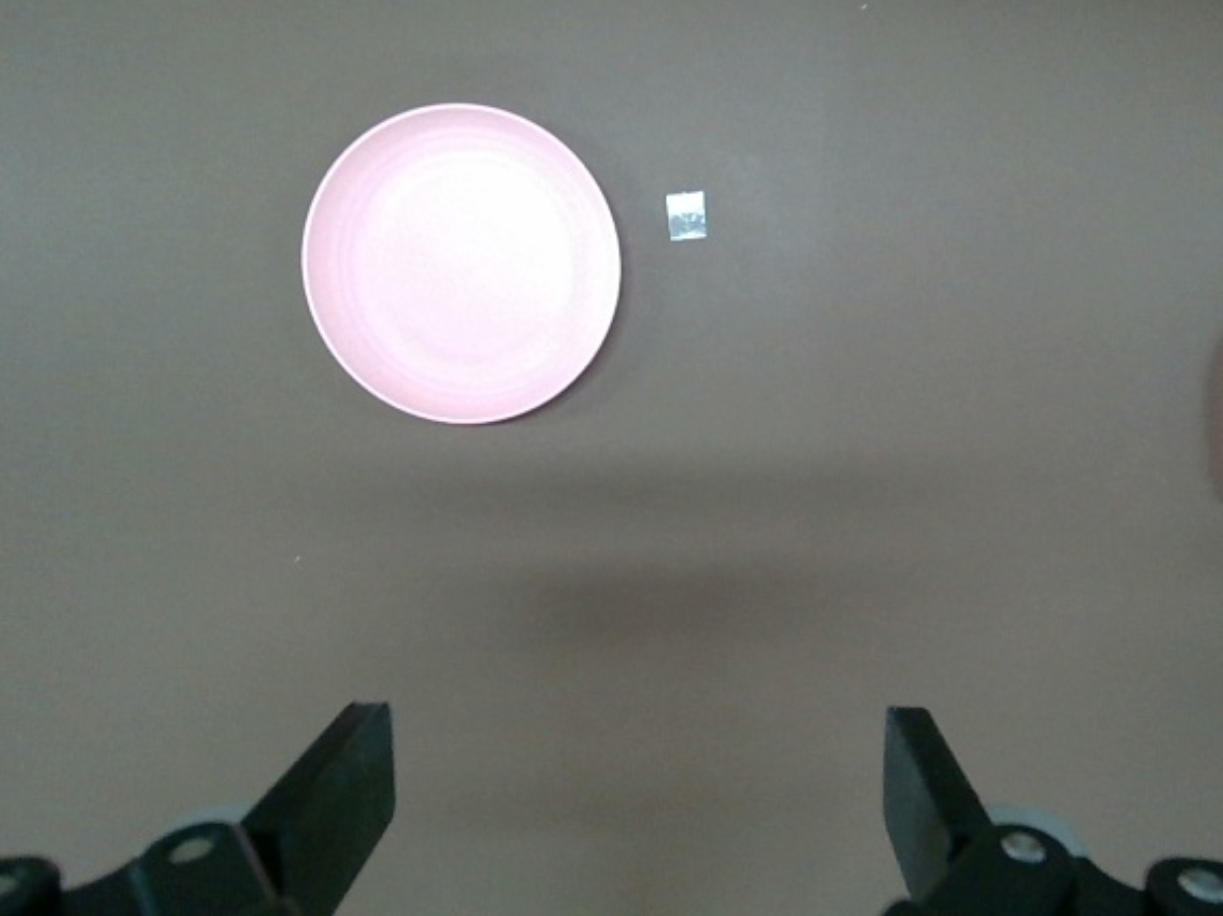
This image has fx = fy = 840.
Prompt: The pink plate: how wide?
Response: It measures about 7.8 in.

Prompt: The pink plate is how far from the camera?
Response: I'd say 21.1 in.

